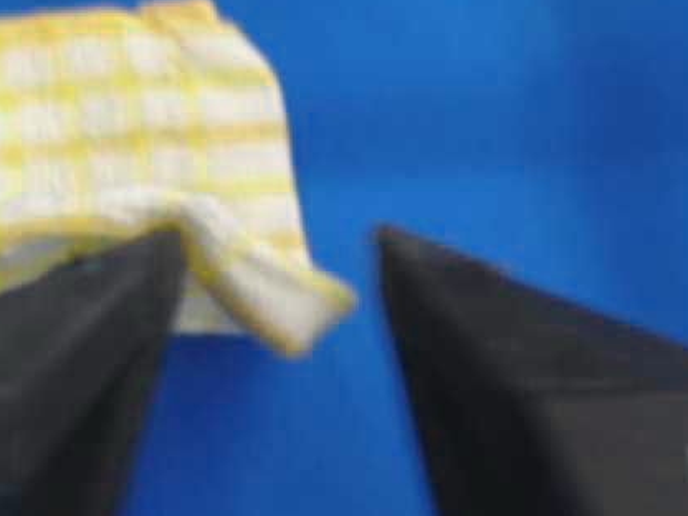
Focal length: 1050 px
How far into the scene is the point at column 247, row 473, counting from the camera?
Around 8.4 in.
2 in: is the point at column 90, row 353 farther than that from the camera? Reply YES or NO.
YES
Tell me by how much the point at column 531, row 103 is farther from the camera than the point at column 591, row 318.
Roughly 5.4 in farther from the camera.
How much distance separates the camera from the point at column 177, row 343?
Around 8.6 in.
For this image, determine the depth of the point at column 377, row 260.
That's 6.4 in.
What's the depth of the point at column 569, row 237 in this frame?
Its depth is about 9.6 in.
